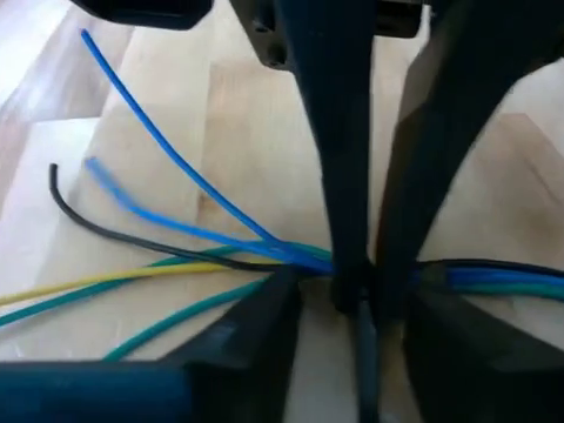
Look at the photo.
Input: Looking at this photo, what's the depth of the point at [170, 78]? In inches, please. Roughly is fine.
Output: 7 in
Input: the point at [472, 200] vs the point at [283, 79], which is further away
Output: the point at [283, 79]
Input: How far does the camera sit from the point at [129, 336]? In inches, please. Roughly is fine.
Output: 4 in
